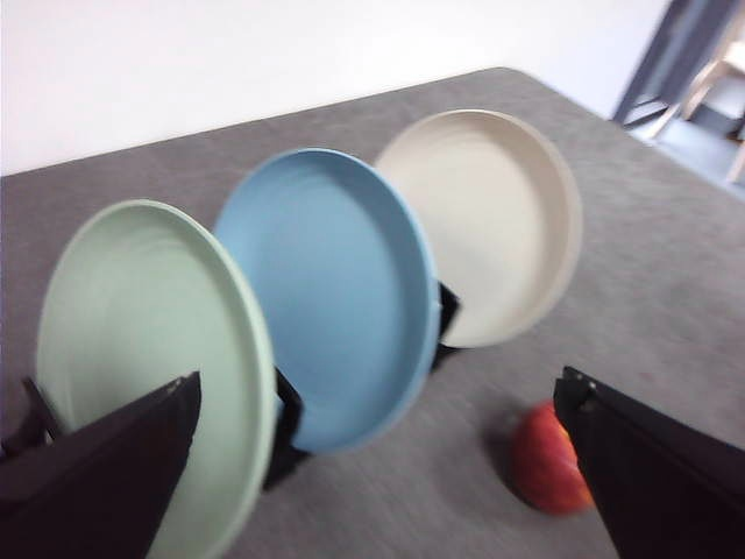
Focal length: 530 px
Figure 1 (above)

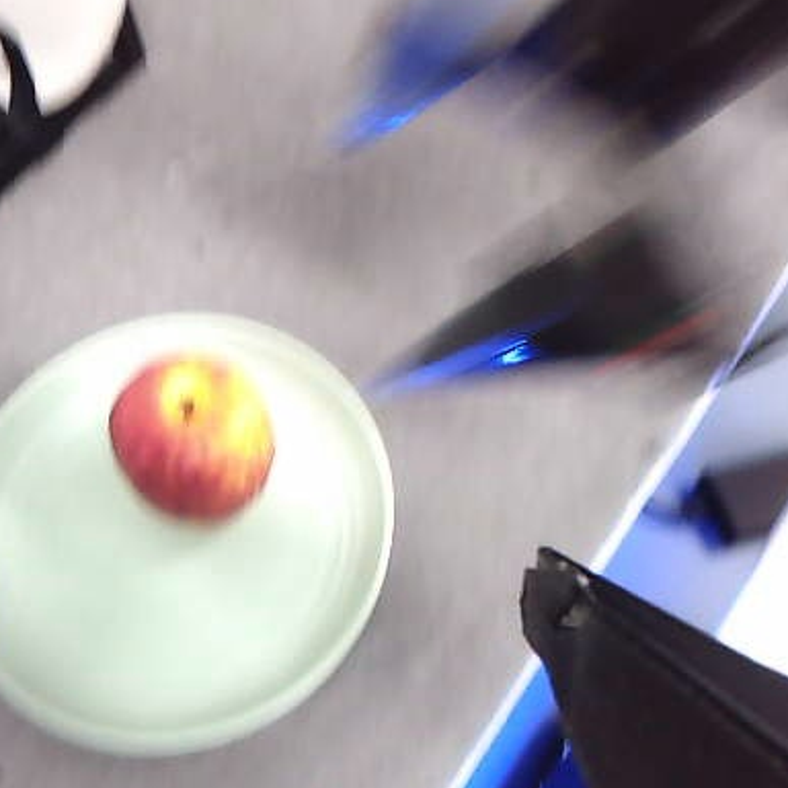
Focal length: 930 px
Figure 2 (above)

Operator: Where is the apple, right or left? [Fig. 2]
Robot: Left
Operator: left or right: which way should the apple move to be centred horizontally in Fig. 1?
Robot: Left
